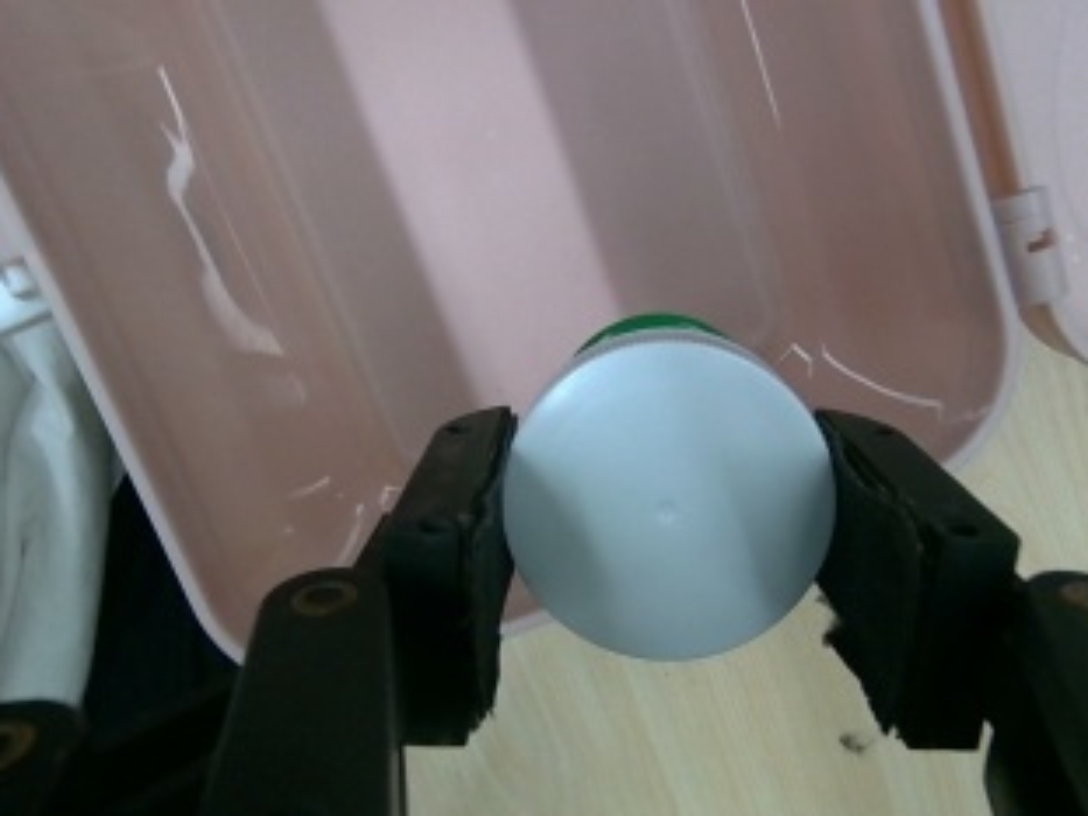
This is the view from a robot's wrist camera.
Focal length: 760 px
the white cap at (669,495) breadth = 3.9cm
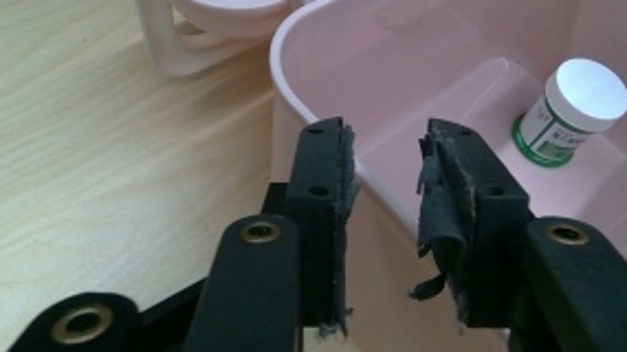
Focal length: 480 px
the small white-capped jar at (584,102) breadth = 3.4cm
